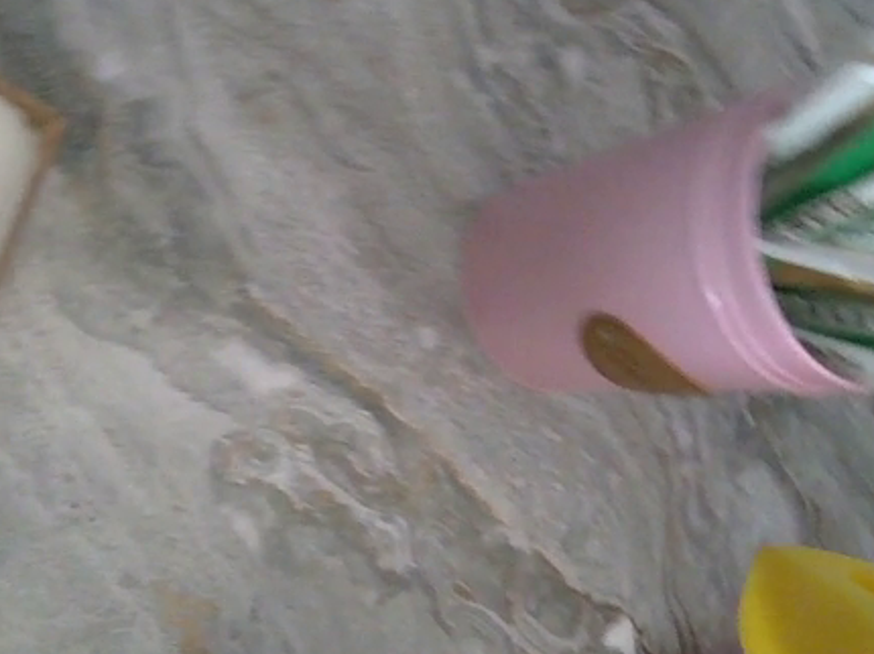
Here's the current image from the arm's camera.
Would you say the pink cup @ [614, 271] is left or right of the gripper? right
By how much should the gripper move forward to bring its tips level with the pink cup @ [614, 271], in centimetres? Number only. 19
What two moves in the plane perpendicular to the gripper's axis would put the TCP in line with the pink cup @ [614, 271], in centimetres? right 10, down 4
